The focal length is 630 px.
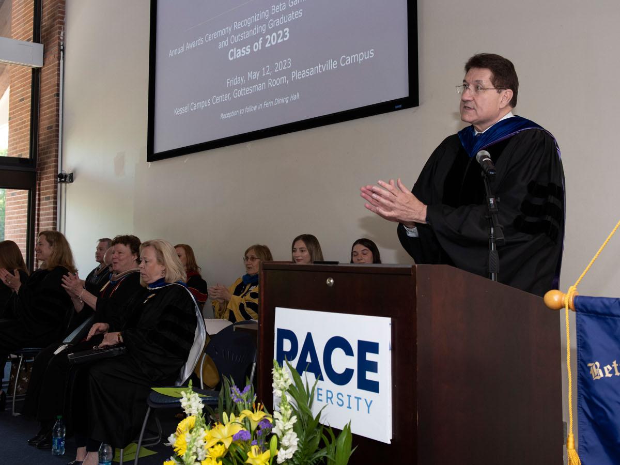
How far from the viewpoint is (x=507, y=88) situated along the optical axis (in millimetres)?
2158

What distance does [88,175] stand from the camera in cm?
836

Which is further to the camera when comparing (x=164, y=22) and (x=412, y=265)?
(x=164, y=22)

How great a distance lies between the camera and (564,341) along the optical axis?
3.55 metres

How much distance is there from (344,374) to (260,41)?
4562 mm

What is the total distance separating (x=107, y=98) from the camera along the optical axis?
26.0ft

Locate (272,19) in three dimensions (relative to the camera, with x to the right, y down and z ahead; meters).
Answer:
(-0.32, -1.81, 5.36)

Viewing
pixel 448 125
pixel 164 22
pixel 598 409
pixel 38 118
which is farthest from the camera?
pixel 38 118

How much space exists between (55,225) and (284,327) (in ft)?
27.3

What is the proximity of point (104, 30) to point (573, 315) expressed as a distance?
7045 mm

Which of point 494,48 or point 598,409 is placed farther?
point 494,48

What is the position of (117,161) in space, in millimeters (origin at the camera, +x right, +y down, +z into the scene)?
(-2372, -875, 7697)

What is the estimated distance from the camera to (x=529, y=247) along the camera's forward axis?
1.85m

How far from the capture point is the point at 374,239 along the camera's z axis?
179 inches

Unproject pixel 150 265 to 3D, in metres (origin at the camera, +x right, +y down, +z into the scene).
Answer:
(-1.02, 0.21, 3.99)

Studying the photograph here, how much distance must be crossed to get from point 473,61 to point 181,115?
472cm

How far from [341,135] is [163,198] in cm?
281

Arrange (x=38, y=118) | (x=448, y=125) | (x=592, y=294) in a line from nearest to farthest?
(x=592, y=294) < (x=448, y=125) < (x=38, y=118)

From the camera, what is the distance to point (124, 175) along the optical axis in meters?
7.58

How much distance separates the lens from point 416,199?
5.88 feet

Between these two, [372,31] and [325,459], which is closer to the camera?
[325,459]

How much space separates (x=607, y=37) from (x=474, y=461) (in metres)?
2.79

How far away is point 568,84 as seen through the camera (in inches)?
138
